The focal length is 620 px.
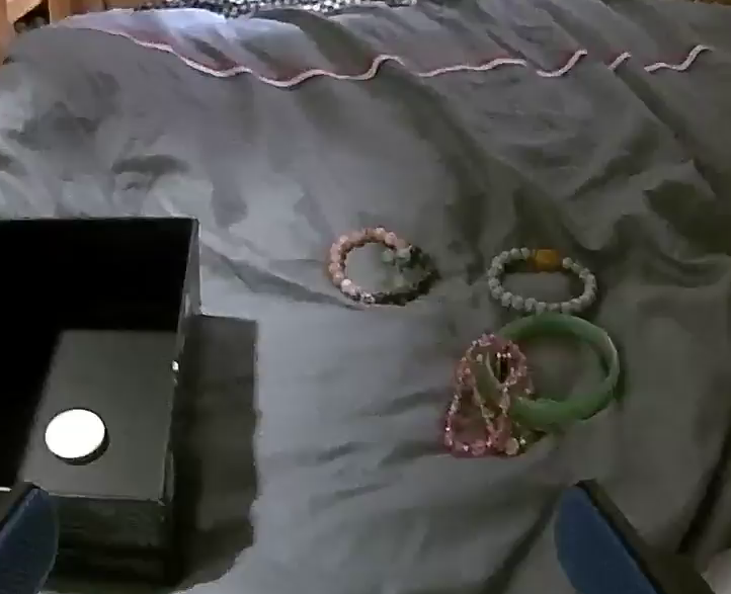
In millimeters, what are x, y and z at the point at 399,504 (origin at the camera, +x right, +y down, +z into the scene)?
(14, 83, 241)

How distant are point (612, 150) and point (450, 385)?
25.4 cm

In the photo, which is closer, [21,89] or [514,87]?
[21,89]

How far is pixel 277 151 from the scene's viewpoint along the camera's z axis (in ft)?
1.545

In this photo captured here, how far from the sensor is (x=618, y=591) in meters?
0.083

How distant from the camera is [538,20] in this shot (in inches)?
25.86

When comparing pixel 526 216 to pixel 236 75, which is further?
pixel 236 75

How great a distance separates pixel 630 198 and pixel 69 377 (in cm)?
36.6

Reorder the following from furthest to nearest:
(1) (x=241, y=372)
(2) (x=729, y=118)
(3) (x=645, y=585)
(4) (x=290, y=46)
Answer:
(4) (x=290, y=46) > (2) (x=729, y=118) > (1) (x=241, y=372) > (3) (x=645, y=585)

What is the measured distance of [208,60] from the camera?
0.555m

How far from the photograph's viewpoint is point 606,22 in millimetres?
648

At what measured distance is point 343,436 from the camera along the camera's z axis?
29.0 cm

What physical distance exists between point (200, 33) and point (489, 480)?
53.8 centimetres

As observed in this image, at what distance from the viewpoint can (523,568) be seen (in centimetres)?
22.3

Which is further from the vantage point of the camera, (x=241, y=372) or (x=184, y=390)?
(x=241, y=372)

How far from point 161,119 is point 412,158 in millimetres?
191

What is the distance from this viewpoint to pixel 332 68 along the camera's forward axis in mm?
575

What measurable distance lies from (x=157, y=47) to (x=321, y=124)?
17.5cm

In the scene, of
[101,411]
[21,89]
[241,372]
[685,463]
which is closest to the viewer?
[685,463]

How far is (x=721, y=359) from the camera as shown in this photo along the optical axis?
0.283 m

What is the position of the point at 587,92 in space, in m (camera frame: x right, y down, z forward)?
(0.204, -0.186, 0.524)

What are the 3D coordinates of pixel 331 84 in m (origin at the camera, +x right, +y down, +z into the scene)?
(-0.028, -0.193, 0.546)

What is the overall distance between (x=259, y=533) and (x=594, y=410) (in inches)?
6.61
